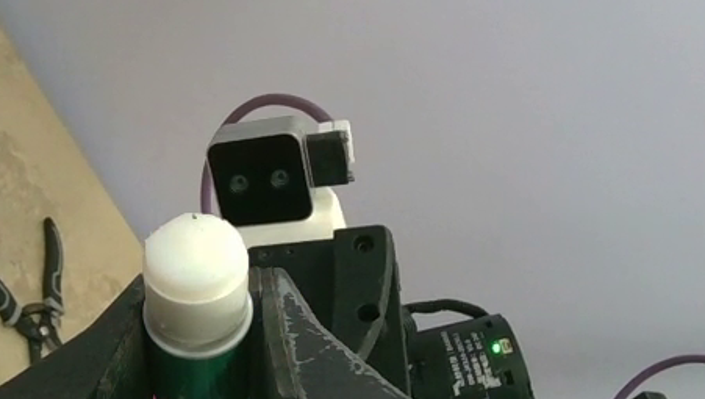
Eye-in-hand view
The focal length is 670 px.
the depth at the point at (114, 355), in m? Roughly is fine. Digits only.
0.09
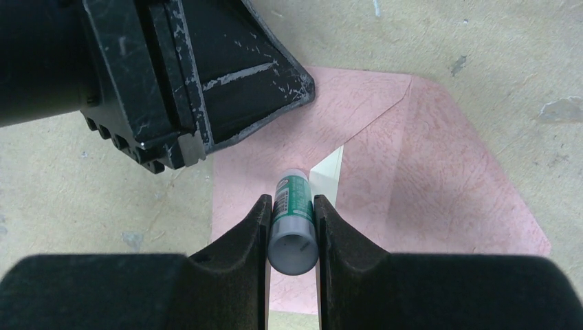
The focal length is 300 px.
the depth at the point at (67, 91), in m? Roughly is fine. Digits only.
0.08
